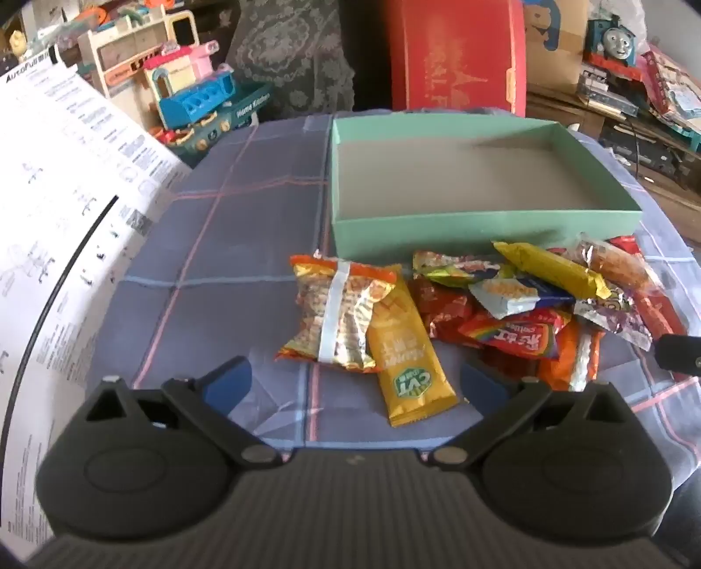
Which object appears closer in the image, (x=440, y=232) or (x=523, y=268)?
(x=523, y=268)

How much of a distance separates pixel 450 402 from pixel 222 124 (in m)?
0.877

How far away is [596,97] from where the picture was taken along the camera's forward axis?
24.18 inches

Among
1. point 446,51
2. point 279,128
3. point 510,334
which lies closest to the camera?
point 510,334

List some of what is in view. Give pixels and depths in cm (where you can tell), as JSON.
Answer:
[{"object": "large printed sheet", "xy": [65, 184]}, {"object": "yellow bar", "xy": [407, 372], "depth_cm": 23.8}, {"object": "noodle packet", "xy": [337, 310], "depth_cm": 22.7}, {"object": "shallow mint-green box", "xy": [482, 225], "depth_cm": 29.3}]

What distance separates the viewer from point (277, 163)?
46.8cm

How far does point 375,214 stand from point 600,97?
843 mm

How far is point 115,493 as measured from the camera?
0.038 meters

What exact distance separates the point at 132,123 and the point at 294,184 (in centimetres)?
44.8

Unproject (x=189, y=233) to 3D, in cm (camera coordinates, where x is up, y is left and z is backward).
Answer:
(6.2, 21.1, -38.1)

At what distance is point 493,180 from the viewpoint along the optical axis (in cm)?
40.0

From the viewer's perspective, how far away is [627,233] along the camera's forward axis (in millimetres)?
301

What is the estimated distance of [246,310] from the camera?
0.299 meters

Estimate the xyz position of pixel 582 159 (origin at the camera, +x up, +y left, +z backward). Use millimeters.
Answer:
(185, -349, -381)

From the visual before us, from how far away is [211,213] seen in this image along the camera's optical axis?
0.403 meters

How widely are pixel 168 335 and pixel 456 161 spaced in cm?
42.8

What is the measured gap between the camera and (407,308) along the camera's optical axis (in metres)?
0.266

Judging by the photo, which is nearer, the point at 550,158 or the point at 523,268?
the point at 523,268
